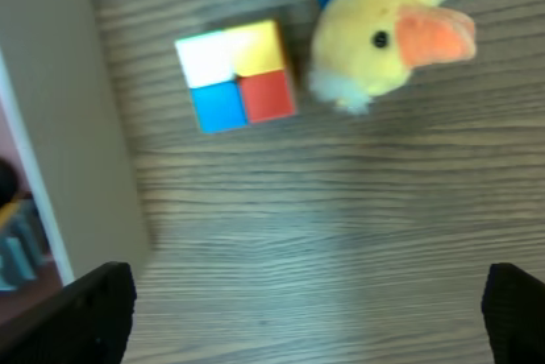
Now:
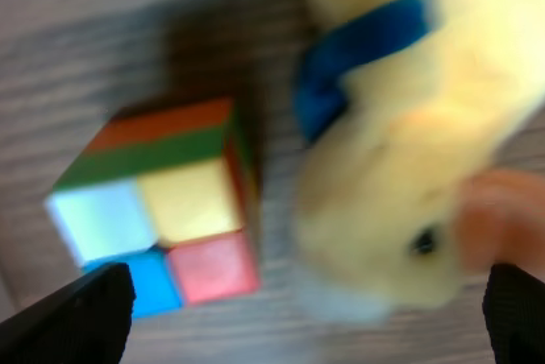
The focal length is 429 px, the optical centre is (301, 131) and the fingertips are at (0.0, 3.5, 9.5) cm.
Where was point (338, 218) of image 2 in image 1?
[334, 29]
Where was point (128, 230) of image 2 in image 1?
[218, 67]
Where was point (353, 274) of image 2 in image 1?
[342, 62]
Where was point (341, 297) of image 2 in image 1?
[336, 78]
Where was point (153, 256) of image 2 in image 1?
[230, 84]
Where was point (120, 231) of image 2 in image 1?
[213, 68]
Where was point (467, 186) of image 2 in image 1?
[404, 9]
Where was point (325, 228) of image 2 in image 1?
[327, 37]
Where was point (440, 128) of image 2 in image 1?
out of view
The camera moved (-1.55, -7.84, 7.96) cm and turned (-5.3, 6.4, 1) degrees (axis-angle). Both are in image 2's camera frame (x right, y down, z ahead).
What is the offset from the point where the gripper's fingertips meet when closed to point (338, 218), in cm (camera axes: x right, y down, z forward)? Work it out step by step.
In image 1: (334, 29)
Lens distortion: small
Without the rotation = (334, 29) rotated by (5.3, -6.4, -1) degrees = (284, -14)
Shift in y = -14 - 218 = -232 px
Pixels from centre = -14 - 131 = -145 px
Depth = (focal length · move down - pixels from centre · move ahead) / shift = (429 · (-7.84) - (-145) · 7.96) / (-232) = (-3363.36 - (-1154.2)) / (-232) = -2209.16 / (-232) = 9.5 cm
Right of the camera = (x - centre x) · depth / focal length = (338 - 301) · 9.5 / 429 = 0.8 cm
Down from the camera = (y - centre y) · depth / focal length = (218 - 131) · 9.5 / 429 = 1.9 cm
Offset = (right, down, depth) - fingertips = (0.8, 1.9, 9.5) - (0.0, 3.5, 9.5) = (0.8, -1.6, 0.0) cm
Would the fingertips close on that exact spot? maybe
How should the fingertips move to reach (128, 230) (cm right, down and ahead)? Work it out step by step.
In image 1: (218, 67)
Lens distortion: small
Without the rotation = (218, 67) rotated by (5.3, -6.4, -1) degrees = (163, 25)
Shift in y = 25 - 230 = -205 px
Pixels from centre = 25 - 131 = -106 px
Depth = (focal length · move down - pixels from centre · move ahead) / shift = (429 · (-7.84) - (-106) · 7.96) / (-205) = (-3363.36 - (-843.76)) / (-205) = -2519.6 / (-205) = 12.3 cm
Right of the camera = (x - centre x) · depth / focal length = (128 - 301) · 12.3 / 429 = -5.0 cm
Down from the camera = (y - centre y) · depth / focal length = (230 - 131) · 12.3 / 429 = 2.8 cm
Offset = (right, down, depth) - fingertips = (-5.0, 2.8, 12.3) - (0.0, 3.5, 9.5) = (-5.0, -0.7, 2.8) cm
Would the fingertips close on that exact spot? no
